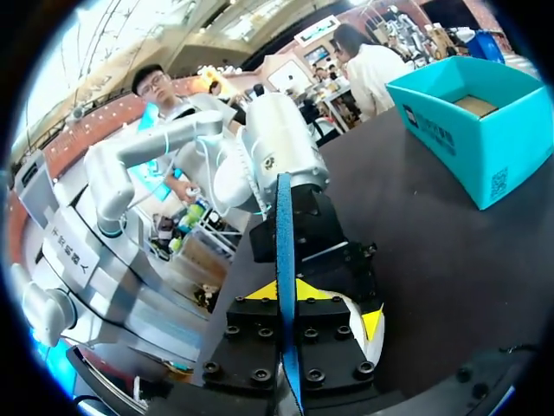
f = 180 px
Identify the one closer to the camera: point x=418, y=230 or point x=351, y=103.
point x=418, y=230

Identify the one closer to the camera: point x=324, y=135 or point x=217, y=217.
point x=324, y=135

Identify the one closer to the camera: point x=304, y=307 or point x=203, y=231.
point x=304, y=307

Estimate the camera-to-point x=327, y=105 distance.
about 6.7 feet

